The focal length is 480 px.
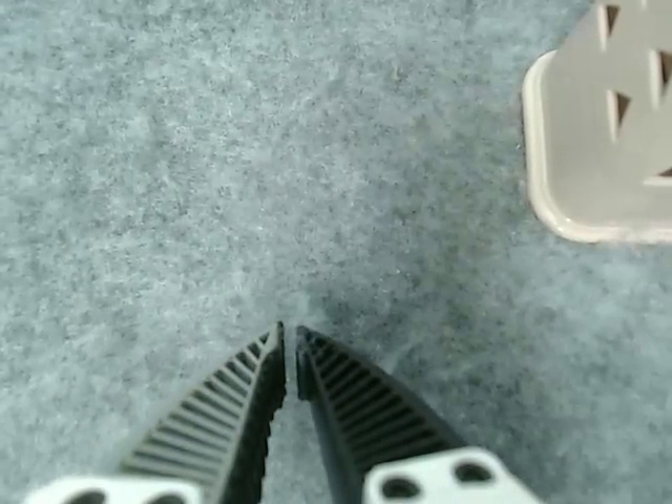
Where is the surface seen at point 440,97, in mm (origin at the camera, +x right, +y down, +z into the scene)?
(37, -47, 152)

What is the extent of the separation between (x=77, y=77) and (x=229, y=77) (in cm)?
4.6

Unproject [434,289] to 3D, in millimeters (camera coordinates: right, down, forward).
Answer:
(34, 13, 146)

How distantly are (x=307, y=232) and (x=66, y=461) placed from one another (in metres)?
0.095

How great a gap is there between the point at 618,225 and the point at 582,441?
6.6cm

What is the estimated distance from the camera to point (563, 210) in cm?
14.8

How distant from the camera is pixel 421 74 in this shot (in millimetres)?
153

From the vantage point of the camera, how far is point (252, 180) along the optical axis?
0.146 metres

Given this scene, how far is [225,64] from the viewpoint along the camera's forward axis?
5.91 inches

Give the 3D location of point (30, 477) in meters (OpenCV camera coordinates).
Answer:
(-0.083, 0.066, 0.135)

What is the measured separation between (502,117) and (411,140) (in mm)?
30

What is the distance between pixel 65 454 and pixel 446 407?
111 millimetres

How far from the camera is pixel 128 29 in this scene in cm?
15.0

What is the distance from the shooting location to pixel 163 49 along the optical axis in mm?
149

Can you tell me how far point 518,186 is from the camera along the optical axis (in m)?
0.150

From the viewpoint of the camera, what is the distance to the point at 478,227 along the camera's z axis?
14.9 cm

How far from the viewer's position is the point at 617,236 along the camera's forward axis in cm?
15.0

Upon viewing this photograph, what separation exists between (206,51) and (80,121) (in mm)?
44
